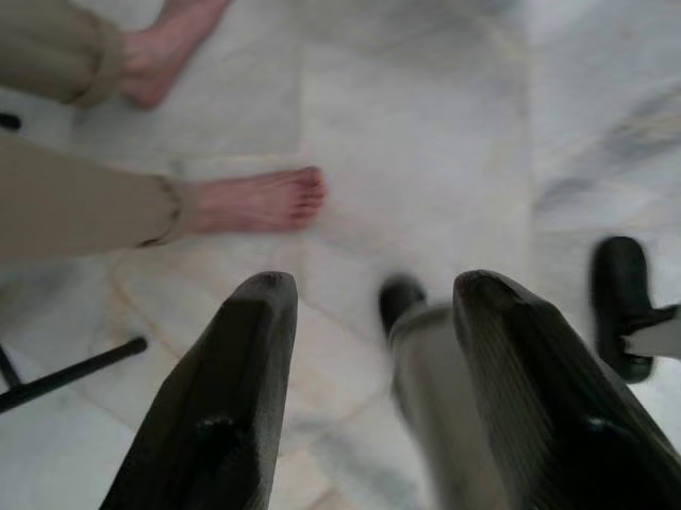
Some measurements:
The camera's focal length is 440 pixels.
Is distance camera to point (x=663, y=271) smaller than 30 centimeters?

no

What depth does the camera see point (x=214, y=97) at? Use a full sentence.

The distance from the camera to point (x=214, y=97) is 68.0 centimeters.

How far would I have to move to get from point (x=214, y=97) to point (x=499, y=186) in a straight line? Use a full sentence.

A straight line from point (x=214, y=97) to point (x=499, y=186) would be 45.5 centimeters long.

Please report the distance between the lens and point (x=295, y=106). Use a full sentence.

The estimated depth of point (x=295, y=106) from the camera is 65.6 centimeters.

